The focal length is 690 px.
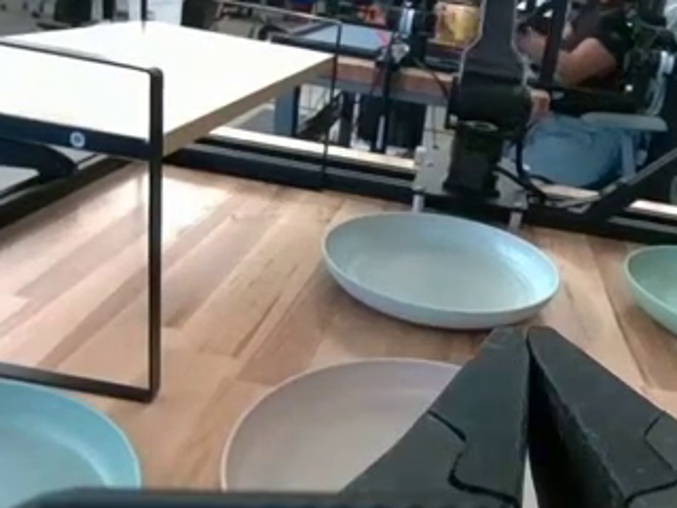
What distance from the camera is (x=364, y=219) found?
0.652m

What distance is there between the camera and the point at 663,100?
1.793m

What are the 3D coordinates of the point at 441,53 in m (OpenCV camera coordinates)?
(0.276, -0.534, 1.801)

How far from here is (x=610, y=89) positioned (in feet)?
5.917

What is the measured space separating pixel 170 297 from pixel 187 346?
2.73 inches

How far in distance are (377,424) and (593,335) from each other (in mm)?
214

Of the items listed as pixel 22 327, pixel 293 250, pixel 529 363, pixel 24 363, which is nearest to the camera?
pixel 529 363

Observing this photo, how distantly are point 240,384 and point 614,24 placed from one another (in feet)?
5.397

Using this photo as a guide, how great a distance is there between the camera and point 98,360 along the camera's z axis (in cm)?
43.8

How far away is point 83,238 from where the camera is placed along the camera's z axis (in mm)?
599

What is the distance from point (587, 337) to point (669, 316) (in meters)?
0.071

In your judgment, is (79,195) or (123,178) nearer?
(79,195)

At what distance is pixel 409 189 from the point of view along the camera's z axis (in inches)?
30.08

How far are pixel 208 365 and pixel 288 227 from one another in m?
0.245

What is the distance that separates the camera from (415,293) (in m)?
0.558

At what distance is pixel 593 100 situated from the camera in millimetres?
1801

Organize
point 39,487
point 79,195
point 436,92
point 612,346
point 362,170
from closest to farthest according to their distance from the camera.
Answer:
point 39,487
point 612,346
point 79,195
point 362,170
point 436,92

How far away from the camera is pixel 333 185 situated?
0.780 metres

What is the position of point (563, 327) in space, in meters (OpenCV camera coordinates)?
(0.179, 0.059, 0.526)

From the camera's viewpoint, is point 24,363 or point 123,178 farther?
point 123,178

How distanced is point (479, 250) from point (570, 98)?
134.4 centimetres

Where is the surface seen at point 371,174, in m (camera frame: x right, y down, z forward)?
(0.040, -0.090, 0.786)

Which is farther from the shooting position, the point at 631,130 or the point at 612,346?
the point at 631,130
